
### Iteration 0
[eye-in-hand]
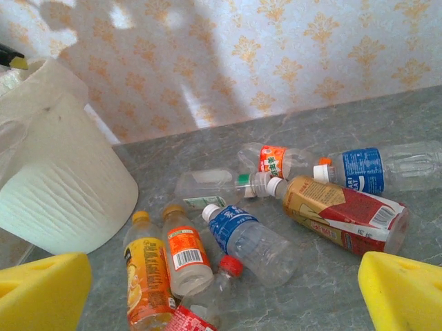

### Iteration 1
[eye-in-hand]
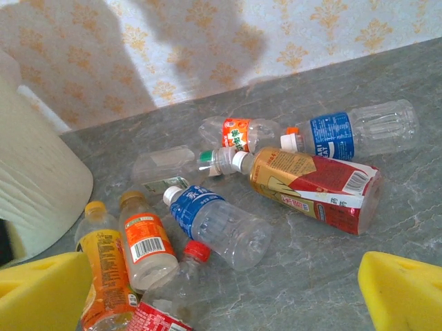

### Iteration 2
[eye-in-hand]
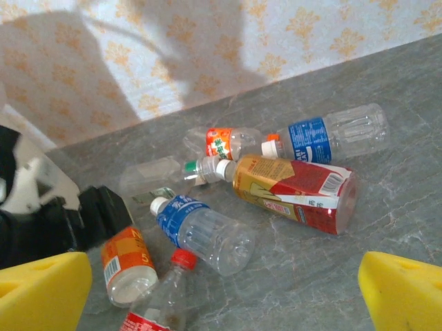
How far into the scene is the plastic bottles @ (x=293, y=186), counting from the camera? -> 301 millimeters
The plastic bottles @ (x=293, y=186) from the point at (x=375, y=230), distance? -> 105 millimeters
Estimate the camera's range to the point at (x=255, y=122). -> 501 millimeters
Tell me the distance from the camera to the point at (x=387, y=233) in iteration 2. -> 296 millimeters
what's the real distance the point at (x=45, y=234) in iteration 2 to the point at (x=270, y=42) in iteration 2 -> 470 millimeters
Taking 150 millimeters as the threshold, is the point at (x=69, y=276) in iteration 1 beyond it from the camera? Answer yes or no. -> No
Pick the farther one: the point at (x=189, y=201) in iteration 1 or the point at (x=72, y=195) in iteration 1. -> The point at (x=72, y=195) in iteration 1
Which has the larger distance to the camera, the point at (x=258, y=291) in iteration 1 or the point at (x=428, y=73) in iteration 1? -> The point at (x=428, y=73) in iteration 1
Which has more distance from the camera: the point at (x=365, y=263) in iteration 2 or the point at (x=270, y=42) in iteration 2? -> The point at (x=270, y=42) in iteration 2
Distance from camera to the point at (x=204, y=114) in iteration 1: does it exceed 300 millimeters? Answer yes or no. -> Yes
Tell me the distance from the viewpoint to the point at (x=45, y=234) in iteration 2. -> 255 millimeters
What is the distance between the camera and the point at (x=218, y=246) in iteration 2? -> 291 millimeters
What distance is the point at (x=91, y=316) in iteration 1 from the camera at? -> 276 millimeters
